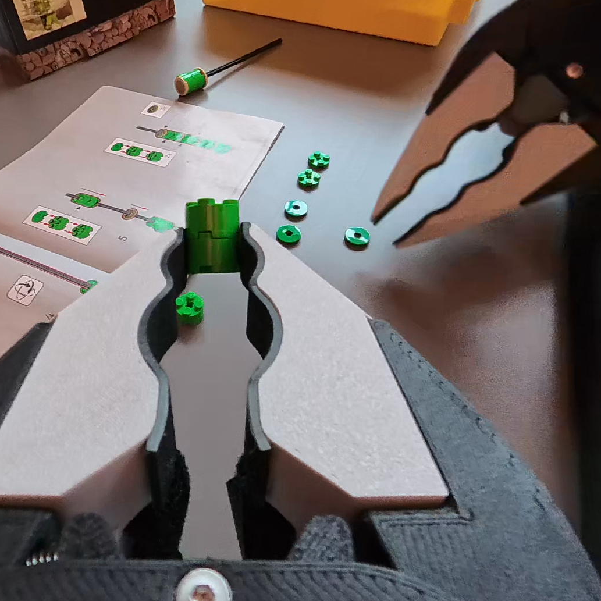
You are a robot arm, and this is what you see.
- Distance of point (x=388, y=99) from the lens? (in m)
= 0.415
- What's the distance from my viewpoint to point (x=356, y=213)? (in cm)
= 32.5
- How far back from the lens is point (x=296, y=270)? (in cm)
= 11.2
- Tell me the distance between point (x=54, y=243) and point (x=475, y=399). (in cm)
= 25.4
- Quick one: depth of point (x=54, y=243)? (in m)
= 0.273
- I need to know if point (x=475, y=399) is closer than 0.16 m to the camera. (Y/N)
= N
